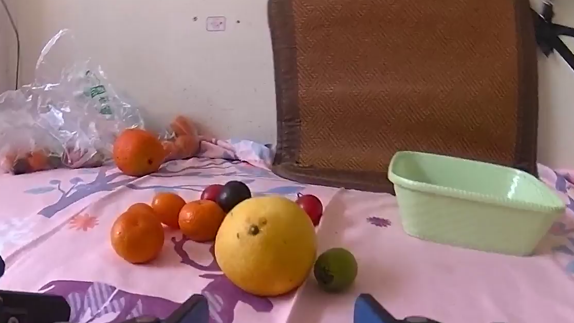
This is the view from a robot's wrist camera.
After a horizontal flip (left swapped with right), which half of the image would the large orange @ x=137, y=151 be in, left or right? right
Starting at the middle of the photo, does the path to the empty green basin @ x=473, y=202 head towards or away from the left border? away from
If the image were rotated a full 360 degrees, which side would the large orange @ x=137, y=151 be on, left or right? left
